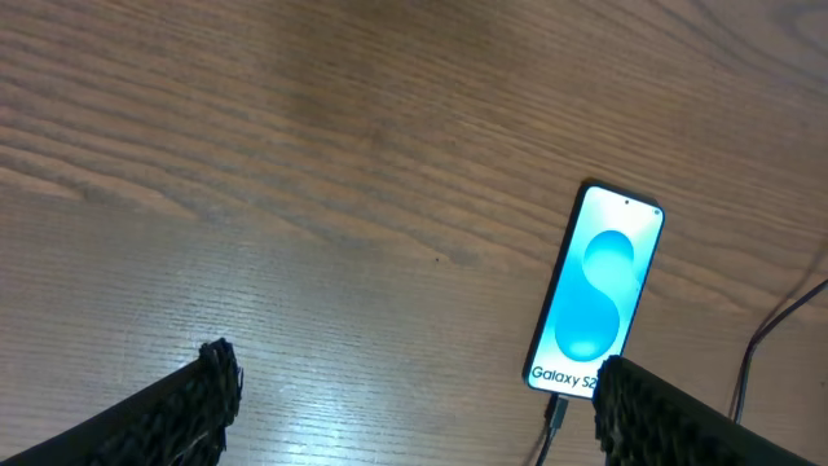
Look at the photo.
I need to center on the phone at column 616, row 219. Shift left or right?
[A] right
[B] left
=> A
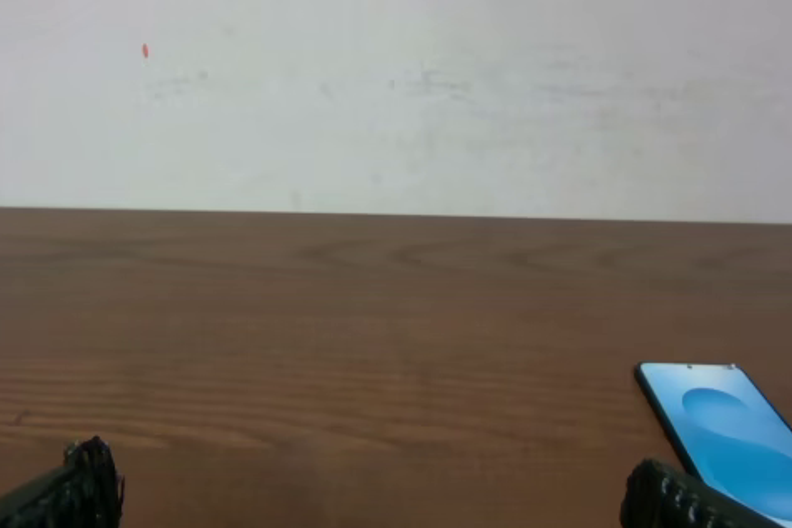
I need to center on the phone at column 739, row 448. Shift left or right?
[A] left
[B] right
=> B
